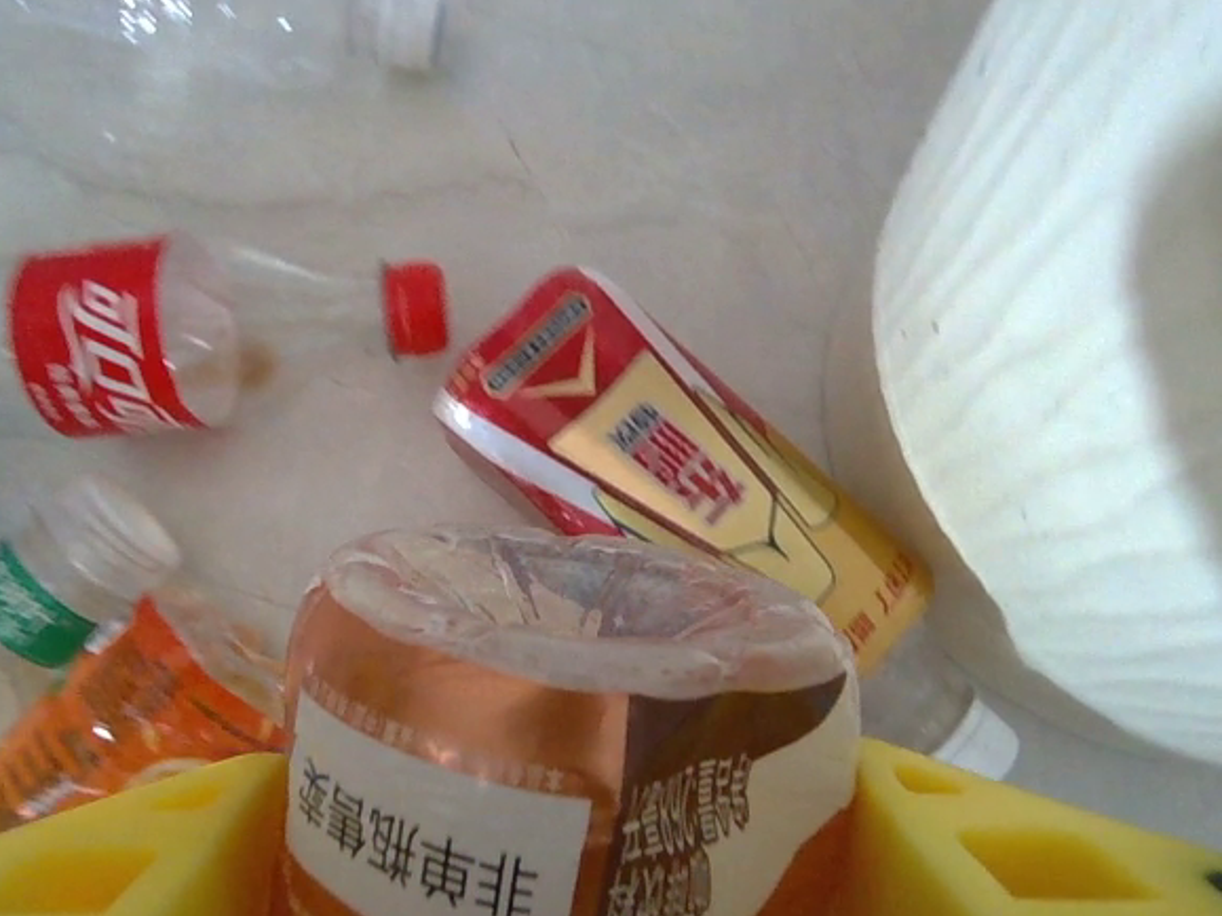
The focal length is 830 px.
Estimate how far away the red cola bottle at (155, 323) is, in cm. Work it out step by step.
True span ~ 5.9 cm
Edge pixels: (150, 237), (162, 431)
Span in the image = sqrt((162 - 150)**2 + (431 - 237)**2) = 194 px
Depth = focal length * true span / span in the image = 830 * 5.9 / 194 = 25.2 cm
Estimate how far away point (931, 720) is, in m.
0.22
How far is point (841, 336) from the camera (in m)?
0.28
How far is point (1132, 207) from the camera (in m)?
0.11
